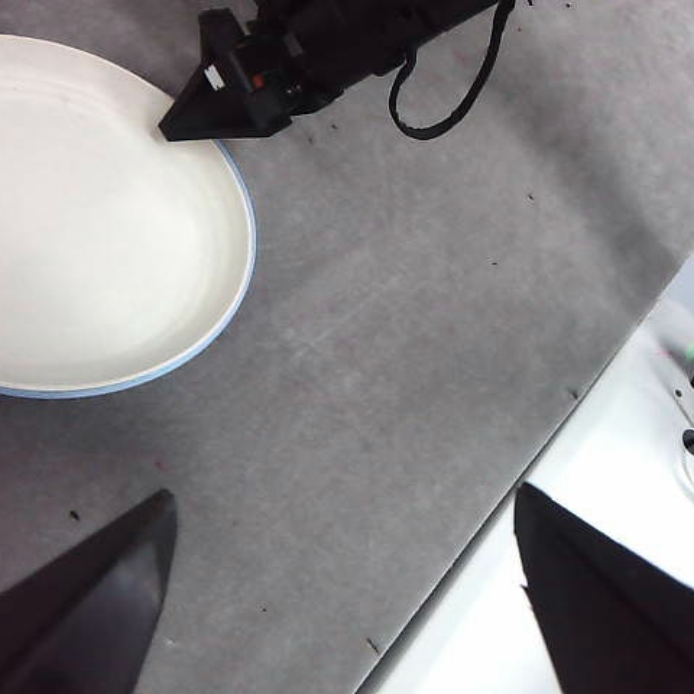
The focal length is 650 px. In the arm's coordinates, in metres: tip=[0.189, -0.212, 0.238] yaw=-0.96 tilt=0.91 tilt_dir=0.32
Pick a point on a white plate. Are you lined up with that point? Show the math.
White plate: at (33, 217)
Where the gripper would land if it went straight down: (187, 626)
Error right in the picture: about -0.101 m
Error up in the picture: about 0.185 m
Picture right, in the arm's axes = (cos(yaw), sin(yaw)) = (cos(-0.96), sin(-0.96)) = (0.574, -0.819)
Picture up, in the arm's axes = (-sin(yaw), cos(yaw)) = (0.819, 0.574)
Move = error right * picture right + error up * picture up = -0.101 * (0.574, -0.819) + 0.185 * (0.819, 0.574) = (0.094, 0.189) m
Target = tip + move = (0.189, -0.212) + (0.094, 0.189) = (0.283, -0.023) m
Length of the move = sqrt(0.094^2 + 0.189^2) = 0.211 m
Lined up (within 0.02 m)? 0.211 >= 0.02, so no
